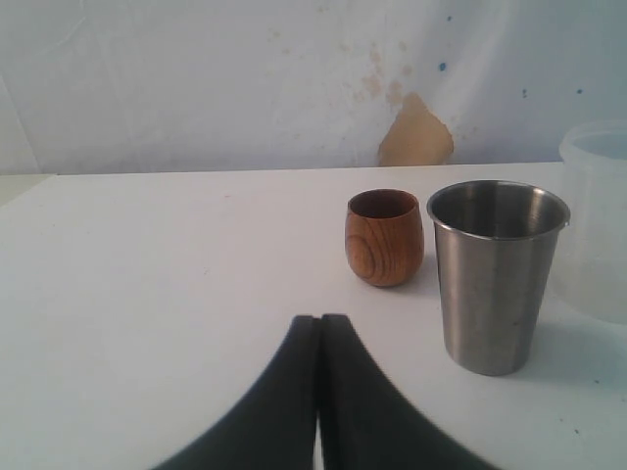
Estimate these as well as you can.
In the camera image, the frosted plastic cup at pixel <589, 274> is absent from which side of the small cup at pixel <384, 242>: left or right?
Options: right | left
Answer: left
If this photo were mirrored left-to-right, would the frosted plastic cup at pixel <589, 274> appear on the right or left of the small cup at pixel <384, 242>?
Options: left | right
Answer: left
